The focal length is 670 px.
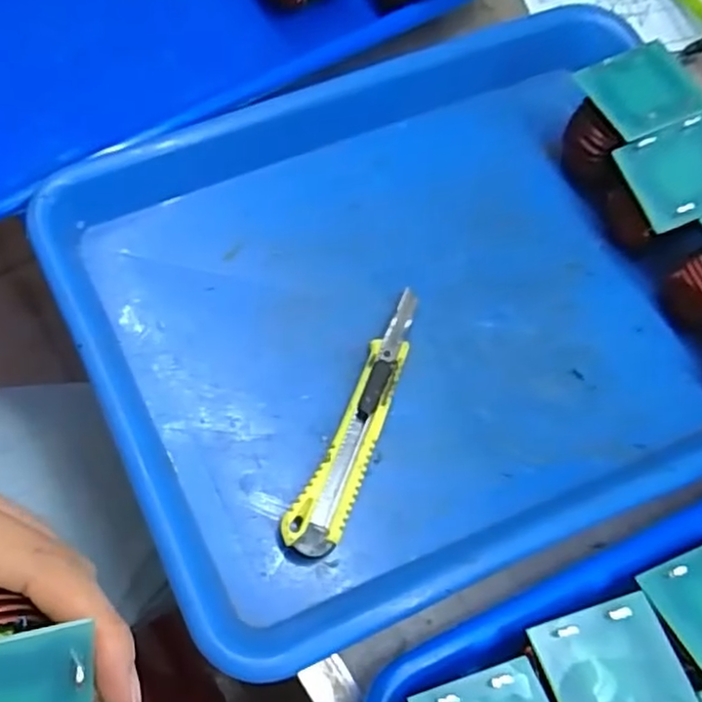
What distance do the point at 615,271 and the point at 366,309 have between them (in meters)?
0.134

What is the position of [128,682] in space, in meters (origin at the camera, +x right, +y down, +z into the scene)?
(-0.053, 0.078, 0.140)

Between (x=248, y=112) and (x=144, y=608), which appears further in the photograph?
(x=144, y=608)

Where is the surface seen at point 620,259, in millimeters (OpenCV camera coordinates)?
(131, -40, 398)

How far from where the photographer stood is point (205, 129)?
0.344 metres

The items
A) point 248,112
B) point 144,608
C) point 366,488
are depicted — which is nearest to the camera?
point 366,488

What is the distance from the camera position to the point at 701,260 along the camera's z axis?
14.29 inches

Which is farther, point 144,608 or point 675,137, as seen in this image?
point 144,608

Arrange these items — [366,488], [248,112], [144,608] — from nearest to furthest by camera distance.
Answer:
[366,488] → [248,112] → [144,608]

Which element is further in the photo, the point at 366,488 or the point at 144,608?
the point at 144,608

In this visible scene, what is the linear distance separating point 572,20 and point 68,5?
286 mm

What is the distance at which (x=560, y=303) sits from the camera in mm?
375

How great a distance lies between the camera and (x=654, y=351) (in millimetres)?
374

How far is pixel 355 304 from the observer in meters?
0.352

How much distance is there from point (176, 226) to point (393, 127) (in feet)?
0.434

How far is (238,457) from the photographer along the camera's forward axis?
0.989 ft

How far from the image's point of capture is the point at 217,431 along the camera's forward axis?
0.305m

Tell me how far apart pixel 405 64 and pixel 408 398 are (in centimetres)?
17.4

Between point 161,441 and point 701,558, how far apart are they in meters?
0.222

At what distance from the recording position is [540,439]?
0.341 m

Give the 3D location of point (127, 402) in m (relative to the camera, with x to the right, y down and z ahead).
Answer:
(-0.102, 0.024, 0.287)

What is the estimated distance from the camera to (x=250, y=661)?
0.786 ft

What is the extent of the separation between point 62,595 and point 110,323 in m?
0.194
